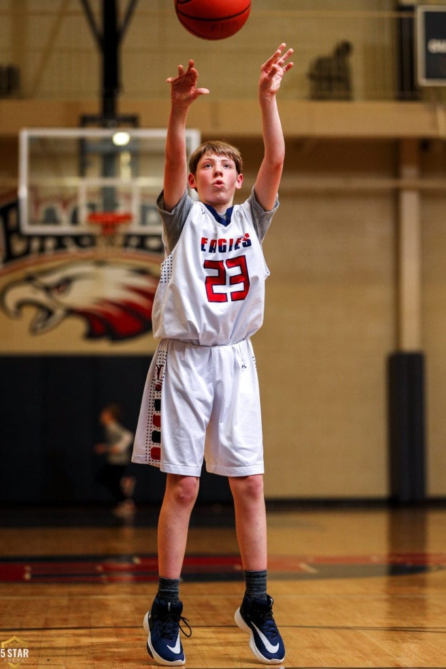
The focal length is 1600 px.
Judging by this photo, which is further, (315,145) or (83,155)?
(315,145)

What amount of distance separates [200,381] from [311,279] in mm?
16614

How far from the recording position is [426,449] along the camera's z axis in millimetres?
21935

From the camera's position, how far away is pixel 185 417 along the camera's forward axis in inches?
216

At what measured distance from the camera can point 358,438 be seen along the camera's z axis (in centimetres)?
2201

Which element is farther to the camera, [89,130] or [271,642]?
[89,130]

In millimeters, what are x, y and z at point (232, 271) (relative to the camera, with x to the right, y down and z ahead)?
(32, -223, 5637)

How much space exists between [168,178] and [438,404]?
1696cm

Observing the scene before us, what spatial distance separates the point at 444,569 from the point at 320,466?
1204 centimetres

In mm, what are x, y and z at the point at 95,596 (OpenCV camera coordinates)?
(-620, 1274, 7775)

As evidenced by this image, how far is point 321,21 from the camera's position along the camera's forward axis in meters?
20.4

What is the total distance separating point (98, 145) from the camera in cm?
1767

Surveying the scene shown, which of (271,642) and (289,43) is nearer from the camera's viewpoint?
(271,642)

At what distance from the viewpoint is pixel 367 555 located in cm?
1157

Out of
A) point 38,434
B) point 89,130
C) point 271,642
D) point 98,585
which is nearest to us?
point 271,642

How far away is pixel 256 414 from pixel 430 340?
1677cm

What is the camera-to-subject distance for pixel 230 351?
222 inches

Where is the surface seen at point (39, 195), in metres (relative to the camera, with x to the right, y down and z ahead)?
(-2.15, -1.63, 18.71)

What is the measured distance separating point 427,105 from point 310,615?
568 inches

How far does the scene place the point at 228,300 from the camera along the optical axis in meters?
5.57

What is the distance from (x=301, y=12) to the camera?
2024 cm

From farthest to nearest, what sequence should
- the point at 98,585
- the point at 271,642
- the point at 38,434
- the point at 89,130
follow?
the point at 38,434
the point at 89,130
the point at 98,585
the point at 271,642

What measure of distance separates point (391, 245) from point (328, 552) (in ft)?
35.1
